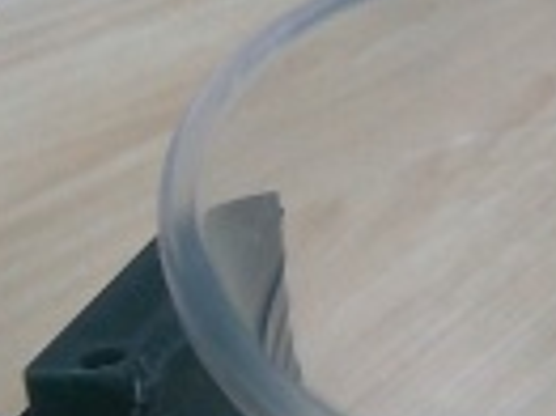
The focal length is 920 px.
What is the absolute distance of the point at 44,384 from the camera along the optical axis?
0.245 feet

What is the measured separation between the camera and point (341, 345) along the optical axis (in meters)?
0.182

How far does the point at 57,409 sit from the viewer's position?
7.5 cm

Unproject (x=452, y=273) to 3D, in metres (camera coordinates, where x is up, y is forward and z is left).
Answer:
(-0.014, 0.195, -0.037)

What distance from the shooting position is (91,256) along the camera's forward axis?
212 mm

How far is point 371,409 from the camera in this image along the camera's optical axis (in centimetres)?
16.9

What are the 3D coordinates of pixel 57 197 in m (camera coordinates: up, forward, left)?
(0.002, 0.230, 0.049)

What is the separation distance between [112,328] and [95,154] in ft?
0.550

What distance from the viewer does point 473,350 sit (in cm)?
17.9

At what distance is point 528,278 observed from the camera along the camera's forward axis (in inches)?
7.54

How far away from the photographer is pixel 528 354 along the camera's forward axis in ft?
0.579

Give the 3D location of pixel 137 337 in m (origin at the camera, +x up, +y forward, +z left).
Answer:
(-0.010, 0.078, 0.011)

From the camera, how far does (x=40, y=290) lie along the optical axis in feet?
0.671
